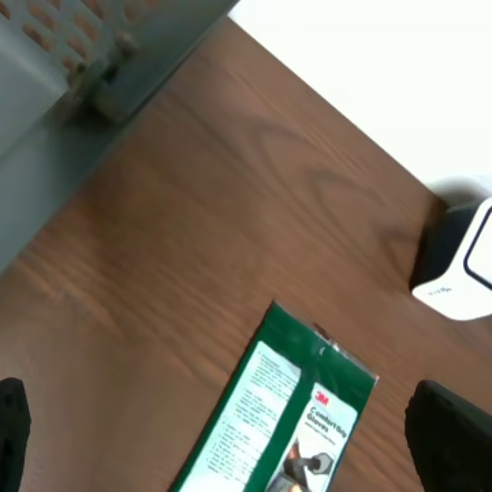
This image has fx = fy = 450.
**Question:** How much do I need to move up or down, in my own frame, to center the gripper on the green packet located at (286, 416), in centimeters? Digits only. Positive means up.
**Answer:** -25

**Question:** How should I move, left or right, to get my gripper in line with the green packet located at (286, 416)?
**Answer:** right

